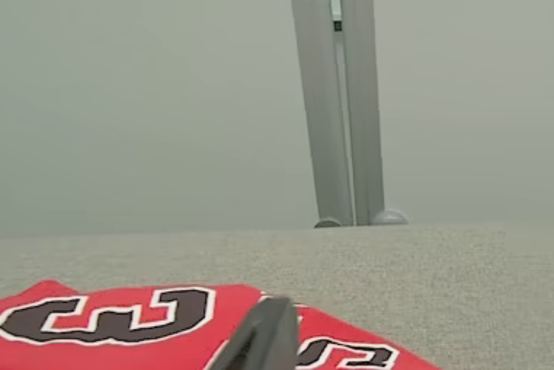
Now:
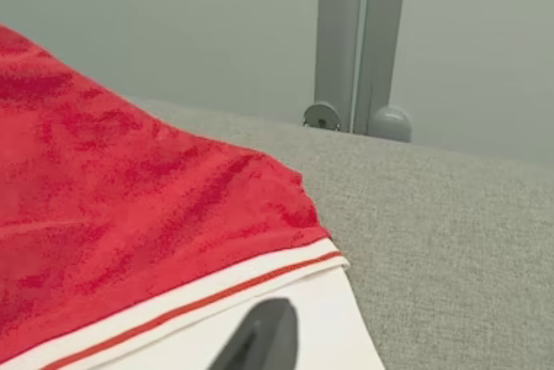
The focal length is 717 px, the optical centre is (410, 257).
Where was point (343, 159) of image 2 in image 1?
[352, 242]
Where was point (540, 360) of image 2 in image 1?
[537, 351]
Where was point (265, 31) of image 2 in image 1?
[266, 168]
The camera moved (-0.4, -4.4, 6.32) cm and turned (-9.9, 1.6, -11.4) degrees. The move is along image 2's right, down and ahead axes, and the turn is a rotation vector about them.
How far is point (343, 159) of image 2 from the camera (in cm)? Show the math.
Same point in image 1: (352, 242)
Lens distortion: small
Without the rotation = (352, 242) rotated by (9.9, -1.6, 11.4) degrees = (347, 103)
Parallax in y = 103 - 159 = -56 px
Pixels from centre = 103 - 257 = -154 px
Depth = (focal length · move down - pixels from centre · move ahead) / parallax = (717 · (-4.4) - (-154) · 6.32) / (-56) = (-3154.8 - (-973.28)) / (-56) = -2181.52 / (-56) = 39.0 cm
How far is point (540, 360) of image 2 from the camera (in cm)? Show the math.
Same point in image 1: (537, 351)
Lens distortion: small
Without the rotation = (537, 351) rotated by (9.9, -1.6, 11.4) degrees = (507, 248)
Parallax in y = 248 - 360 = -112 px
Pixels from centre = 248 - 257 = -9 px
Depth = (focal length · move down - pixels from centre · move ahead) / parallax = (717 · (-4.4) - (-9) · 6.32) / (-112) = (-3154.8 - (-56.88)) / (-112) = -3097.92 / (-112) = 27.7 cm
